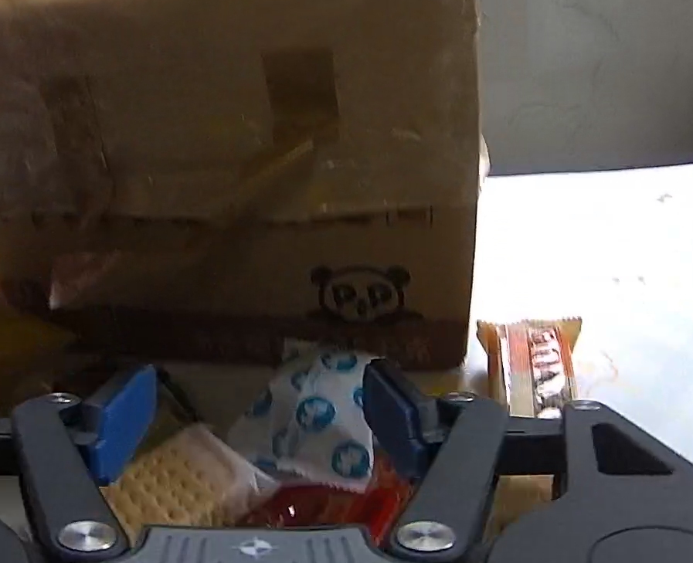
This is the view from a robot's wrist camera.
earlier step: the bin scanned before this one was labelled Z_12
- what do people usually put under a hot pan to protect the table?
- a trivet or heatproof mat
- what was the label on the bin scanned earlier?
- the bin scanned earlier was labelled Z_12.
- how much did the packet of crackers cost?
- i can't tell the price of the crackers from the photo.
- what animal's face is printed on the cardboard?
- a panda
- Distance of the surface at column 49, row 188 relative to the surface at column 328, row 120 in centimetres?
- Approximately 14.8cm.
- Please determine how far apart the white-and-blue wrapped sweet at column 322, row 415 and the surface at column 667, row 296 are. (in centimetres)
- They're about 24.0cm apart.
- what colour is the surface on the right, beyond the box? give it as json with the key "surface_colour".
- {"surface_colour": "white"}
